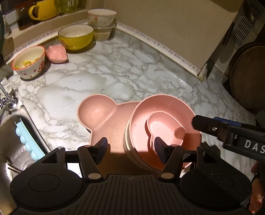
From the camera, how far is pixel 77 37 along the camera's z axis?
308mm

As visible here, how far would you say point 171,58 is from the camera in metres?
0.387

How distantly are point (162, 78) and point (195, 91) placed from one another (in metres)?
0.138

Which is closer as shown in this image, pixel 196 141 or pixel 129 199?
pixel 129 199

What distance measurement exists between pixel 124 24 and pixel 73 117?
1.372 feet

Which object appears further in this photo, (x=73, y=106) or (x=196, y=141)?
(x=73, y=106)

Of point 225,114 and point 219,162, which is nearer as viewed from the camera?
point 219,162

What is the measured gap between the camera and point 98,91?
311 millimetres

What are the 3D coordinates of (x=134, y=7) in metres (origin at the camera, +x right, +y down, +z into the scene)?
(0.011, -0.387, 0.345)

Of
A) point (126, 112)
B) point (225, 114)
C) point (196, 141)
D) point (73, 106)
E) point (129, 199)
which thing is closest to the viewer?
point (129, 199)

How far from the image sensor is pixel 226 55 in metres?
0.423

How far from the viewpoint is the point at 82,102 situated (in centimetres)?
21.7

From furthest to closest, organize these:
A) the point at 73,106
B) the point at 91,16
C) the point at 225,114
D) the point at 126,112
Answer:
the point at 225,114
the point at 91,16
the point at 73,106
the point at 126,112

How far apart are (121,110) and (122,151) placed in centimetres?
7.7

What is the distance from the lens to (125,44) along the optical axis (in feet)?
1.524

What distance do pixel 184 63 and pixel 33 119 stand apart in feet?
1.589

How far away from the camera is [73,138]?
236mm

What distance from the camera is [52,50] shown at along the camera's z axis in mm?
332

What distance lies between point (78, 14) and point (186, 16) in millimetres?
400

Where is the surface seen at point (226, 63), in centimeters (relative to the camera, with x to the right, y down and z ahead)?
(47.0, -23.1, 44.8)

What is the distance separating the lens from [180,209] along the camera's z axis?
3.7cm

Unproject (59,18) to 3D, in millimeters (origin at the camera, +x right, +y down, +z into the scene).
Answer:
(-262, -338, 301)

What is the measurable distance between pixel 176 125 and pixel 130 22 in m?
0.431
